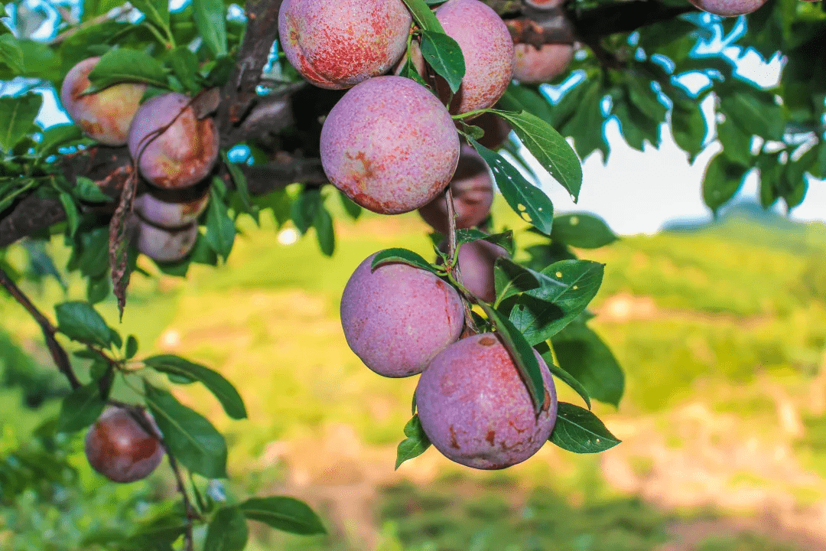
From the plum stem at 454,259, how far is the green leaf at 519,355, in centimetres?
5.8 cm or so.
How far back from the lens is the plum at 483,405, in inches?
Roughly 13.8 in.
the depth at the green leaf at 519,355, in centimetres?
Estimated at 33.4 cm.
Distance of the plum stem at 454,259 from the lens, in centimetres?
The depth is 37.6 cm.
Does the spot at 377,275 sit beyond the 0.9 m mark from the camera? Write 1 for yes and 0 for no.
0
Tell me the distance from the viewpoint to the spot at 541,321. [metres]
Estimated at 0.388 m.
